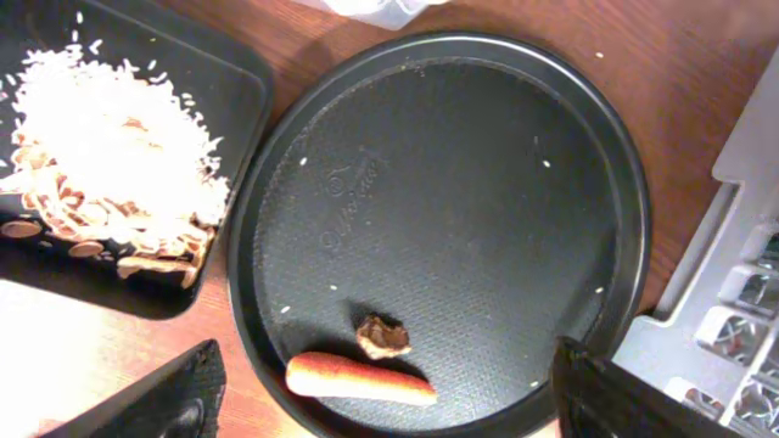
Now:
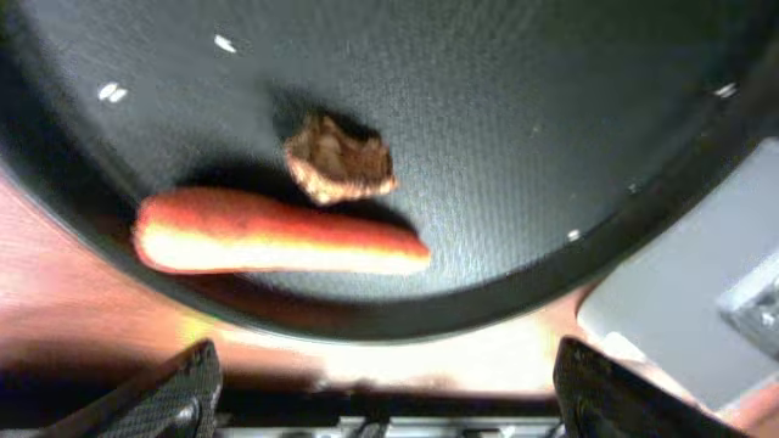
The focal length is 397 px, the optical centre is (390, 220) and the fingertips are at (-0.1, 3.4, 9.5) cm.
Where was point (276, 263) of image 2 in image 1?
[352, 393]
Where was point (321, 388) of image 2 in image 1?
out of view
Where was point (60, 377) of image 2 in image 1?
out of view
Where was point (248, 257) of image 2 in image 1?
[339, 388]
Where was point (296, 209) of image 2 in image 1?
[361, 365]
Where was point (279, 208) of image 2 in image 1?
[353, 362]
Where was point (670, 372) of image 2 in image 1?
out of view
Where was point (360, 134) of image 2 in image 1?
[391, 323]
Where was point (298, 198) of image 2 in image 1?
[361, 358]
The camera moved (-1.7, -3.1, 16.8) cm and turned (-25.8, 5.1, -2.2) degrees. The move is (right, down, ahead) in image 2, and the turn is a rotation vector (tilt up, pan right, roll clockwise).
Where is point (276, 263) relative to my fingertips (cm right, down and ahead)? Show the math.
Same point in image 1: (352, 393)
Lens distortion: small
Corrected for the turn = (352, 393) rotated by (25.8, -5.1, 2.2) degrees = (317, 203)
Disparity in y = 203 - 263 = -60 px
Pixels from centre = 203 - 220 = -17 px
Depth = (focal length * move down - pixels from centre * move ahead) / disparity = (397 * (-3.1) - (-17) * 16.8) / (-60) = (-1230.7 - (-285.6)) / (-60) = -945.1 / (-60) = 15.8 cm
Right of the camera = (x - centre x) * depth / focal length = (276 - 390) * 15.8 / 397 = -4.5 cm
Down from the camera = (y - centre y) * depth / focal length = (263 - 220) * 15.8 / 397 = 1.7 cm
From the fingertips = (right, down, depth) - fingertips = (-4.5, 1.7, 15.8) - (-0.1, 3.4, 9.5) = (-4.4, -1.7, 6.3) cm
If I closed now, would that point be between the fingertips? no
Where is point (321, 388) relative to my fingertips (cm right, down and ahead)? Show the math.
Same point in image 1: out of view, so can't triangulate
Depth ≈ 27.1 cm
Right of the camera = (x - centre x) * depth / focal length = (321 - 390) * 27.1 / 397 = -4.7 cm
Down from the camera = (y - centre y) * depth / focal length = (388 - 220) * 27.1 / 397 = 11.5 cm
From the fingertips = (right, down, depth) - fingertips = (-4.7, 11.5, 27.1) - (-0.1, 3.4, 9.5) = (-4.6, 8.1, 17.6) cm
If I closed now, would that point be between the fingertips? no
